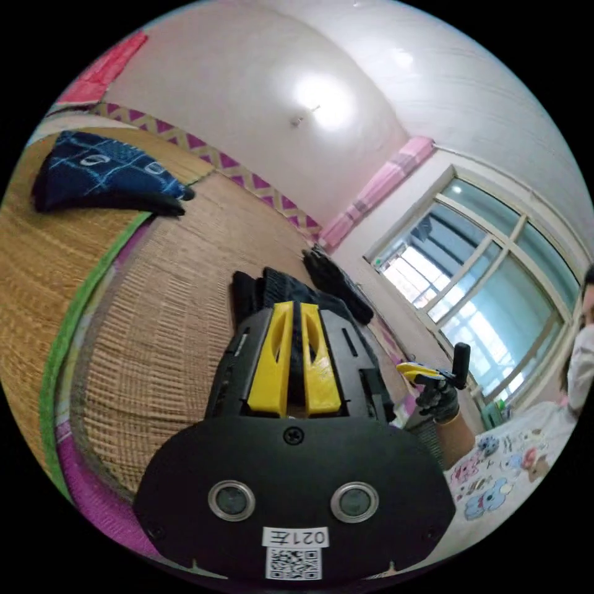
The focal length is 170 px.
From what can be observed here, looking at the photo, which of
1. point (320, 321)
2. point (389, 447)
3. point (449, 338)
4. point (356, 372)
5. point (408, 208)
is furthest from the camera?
point (408, 208)

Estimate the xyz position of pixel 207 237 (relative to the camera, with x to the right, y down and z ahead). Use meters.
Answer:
(-0.223, -0.152, 0.362)

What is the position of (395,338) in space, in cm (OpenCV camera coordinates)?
(78.4, 30.8, 131.9)

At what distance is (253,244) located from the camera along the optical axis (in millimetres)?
542

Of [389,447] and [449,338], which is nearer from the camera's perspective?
[389,447]

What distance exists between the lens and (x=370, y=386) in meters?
0.067

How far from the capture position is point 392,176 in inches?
64.80

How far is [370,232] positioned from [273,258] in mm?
1738

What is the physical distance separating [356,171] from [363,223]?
701 mm

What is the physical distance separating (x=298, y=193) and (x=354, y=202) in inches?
28.27

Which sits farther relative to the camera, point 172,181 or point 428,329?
point 428,329

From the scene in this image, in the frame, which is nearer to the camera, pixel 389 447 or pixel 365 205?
pixel 389 447

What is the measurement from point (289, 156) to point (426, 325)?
7.341ft

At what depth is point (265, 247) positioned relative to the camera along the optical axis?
60.9 cm

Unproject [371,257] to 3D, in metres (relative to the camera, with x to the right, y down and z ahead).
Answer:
(0.812, -0.508, 1.892)

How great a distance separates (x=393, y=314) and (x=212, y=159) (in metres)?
2.404

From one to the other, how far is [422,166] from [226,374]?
2.792 metres

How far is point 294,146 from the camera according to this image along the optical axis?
148.7 centimetres

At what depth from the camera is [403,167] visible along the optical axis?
5.115ft

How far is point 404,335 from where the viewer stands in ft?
4.471

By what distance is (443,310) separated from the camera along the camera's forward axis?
4.137ft

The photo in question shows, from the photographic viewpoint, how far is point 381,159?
66.82 inches

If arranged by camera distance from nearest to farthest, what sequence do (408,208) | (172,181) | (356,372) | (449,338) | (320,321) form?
(356,372)
(320,321)
(172,181)
(449,338)
(408,208)
